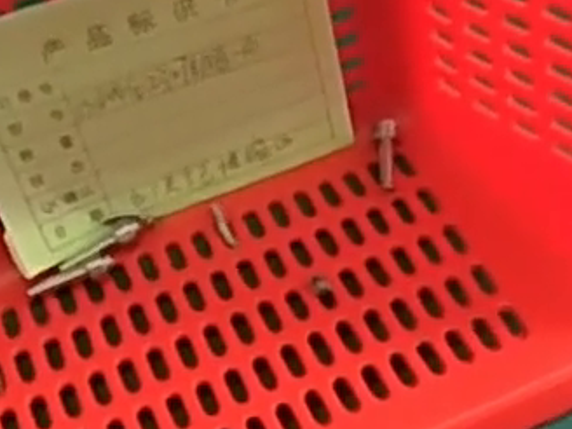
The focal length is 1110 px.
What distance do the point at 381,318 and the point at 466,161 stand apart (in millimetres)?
53

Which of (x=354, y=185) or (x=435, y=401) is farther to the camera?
(x=354, y=185)

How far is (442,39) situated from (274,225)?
66 mm

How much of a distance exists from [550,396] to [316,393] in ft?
0.182

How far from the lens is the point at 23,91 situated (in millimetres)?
274

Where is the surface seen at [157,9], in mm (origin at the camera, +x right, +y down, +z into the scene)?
(-31, -49, 273)

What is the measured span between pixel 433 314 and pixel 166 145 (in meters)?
0.082

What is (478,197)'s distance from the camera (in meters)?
0.292

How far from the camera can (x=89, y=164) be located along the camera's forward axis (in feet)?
0.946

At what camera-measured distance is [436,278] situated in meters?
0.281

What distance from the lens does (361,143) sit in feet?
1.017

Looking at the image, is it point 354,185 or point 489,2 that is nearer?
point 489,2

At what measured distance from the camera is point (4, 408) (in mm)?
273

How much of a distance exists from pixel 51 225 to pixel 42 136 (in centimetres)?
2.4

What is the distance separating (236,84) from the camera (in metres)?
0.290

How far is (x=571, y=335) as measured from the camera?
261 mm

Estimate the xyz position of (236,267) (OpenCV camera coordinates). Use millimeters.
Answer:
(-13, 14, 291)

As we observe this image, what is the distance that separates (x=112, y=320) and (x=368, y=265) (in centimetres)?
6.7

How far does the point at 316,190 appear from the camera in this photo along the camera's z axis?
0.304 meters

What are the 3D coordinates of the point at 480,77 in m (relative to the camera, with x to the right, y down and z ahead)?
(0.049, -0.035, 0.281)

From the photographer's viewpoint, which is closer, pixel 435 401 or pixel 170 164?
pixel 435 401
